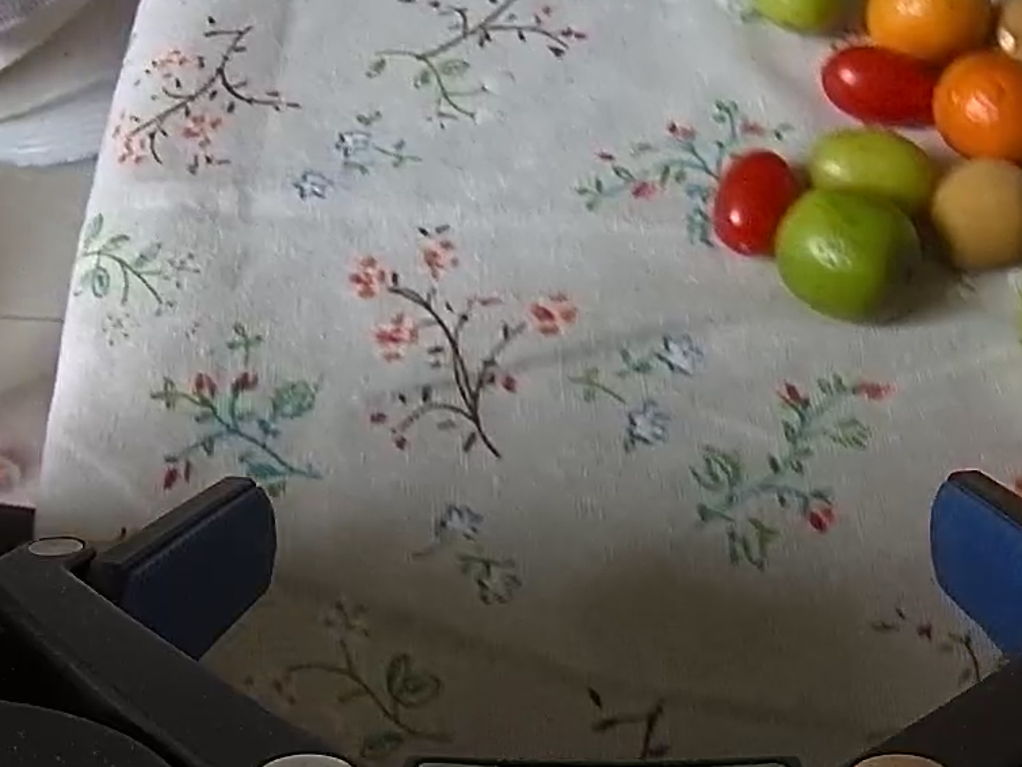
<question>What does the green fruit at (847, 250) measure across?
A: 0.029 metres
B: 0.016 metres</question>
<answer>A</answer>
